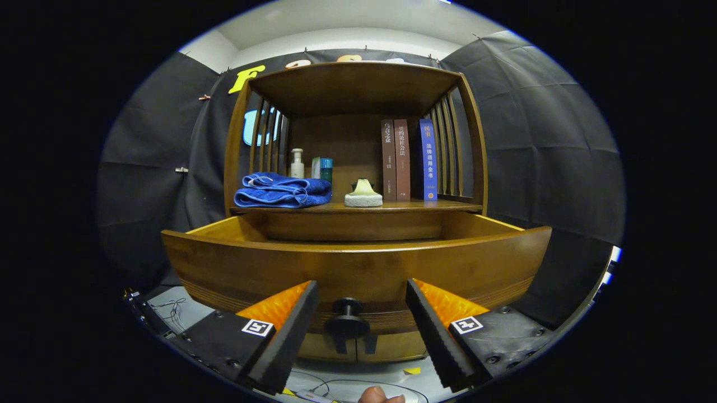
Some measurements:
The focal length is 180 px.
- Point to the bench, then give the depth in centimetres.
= Not in the image.
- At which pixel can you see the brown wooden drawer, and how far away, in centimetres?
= <356, 268>, 14.4 cm
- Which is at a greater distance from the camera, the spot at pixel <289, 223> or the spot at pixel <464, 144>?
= spot at pixel <464, 144>
